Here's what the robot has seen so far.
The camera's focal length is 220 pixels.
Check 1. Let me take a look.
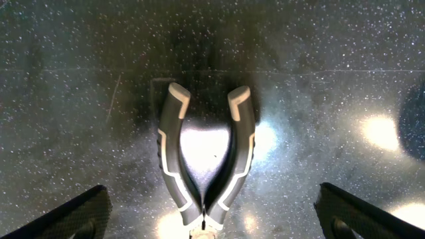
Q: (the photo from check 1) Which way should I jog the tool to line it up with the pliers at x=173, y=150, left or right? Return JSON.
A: {"estimate": "left"}
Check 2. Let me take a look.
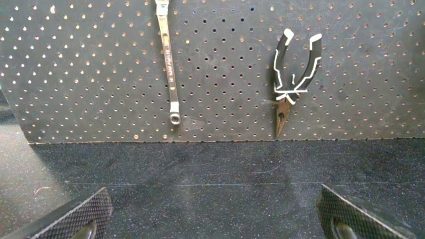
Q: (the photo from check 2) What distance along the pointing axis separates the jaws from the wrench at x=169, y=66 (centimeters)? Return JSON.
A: {"estimate_cm": 23.9}
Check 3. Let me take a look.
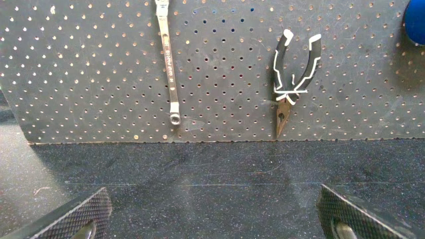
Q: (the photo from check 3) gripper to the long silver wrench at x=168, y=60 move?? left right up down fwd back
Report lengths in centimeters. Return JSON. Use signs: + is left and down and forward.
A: {"left_cm": 7.2, "down_cm": -1.4, "forward_cm": 23.7}
